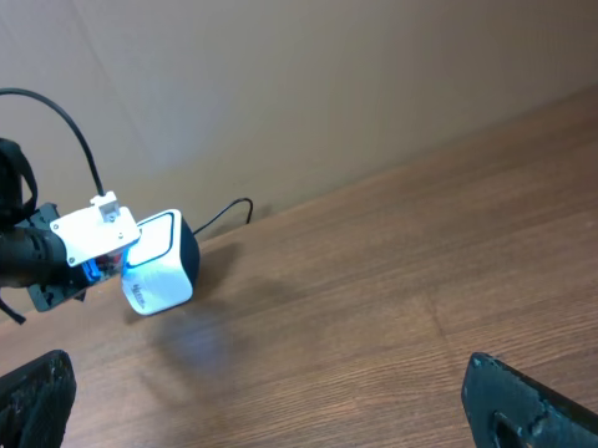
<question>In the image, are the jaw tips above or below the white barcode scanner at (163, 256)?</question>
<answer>Below</answer>
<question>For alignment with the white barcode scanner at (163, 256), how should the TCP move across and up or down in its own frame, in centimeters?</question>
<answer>Left: 13 centimeters, then down: 18 centimeters</answer>
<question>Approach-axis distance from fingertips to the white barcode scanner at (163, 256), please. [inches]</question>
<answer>15 inches</answer>
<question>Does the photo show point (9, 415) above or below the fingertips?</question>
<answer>Below</answer>
